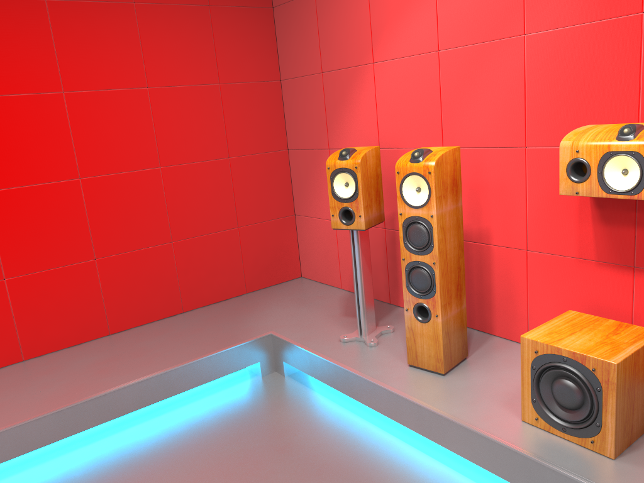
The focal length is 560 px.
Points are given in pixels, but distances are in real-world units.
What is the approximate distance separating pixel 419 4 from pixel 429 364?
1.85 metres

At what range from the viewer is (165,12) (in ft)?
11.5

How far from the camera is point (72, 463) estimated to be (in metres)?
2.64

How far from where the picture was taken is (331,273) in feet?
13.4

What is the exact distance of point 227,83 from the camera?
3.82 m

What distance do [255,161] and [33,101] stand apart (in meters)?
1.47

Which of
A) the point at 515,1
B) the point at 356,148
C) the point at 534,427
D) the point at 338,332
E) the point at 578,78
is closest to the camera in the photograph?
the point at 534,427

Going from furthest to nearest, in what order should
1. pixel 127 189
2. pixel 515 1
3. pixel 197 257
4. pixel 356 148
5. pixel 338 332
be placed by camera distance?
pixel 197 257 → pixel 127 189 → pixel 338 332 → pixel 356 148 → pixel 515 1

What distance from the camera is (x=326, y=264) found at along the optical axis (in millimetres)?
4094

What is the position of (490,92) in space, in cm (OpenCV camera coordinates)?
(82, -72, 269)

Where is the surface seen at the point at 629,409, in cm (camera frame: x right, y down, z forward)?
(107, 58, 193)

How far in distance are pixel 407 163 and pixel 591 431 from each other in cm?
128

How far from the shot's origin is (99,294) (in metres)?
3.47

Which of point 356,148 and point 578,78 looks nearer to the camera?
point 578,78

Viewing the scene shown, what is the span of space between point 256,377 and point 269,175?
1.51 meters

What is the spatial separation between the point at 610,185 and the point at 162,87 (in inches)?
105

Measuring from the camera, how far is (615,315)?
2.43 metres

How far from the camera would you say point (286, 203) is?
13.9 ft

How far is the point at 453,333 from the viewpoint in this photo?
2631mm

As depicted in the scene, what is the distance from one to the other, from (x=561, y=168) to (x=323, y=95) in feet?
6.16

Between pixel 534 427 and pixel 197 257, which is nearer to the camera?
pixel 534 427

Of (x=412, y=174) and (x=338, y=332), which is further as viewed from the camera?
(x=338, y=332)

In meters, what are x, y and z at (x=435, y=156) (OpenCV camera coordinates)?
(0.49, -0.37, 2.42)
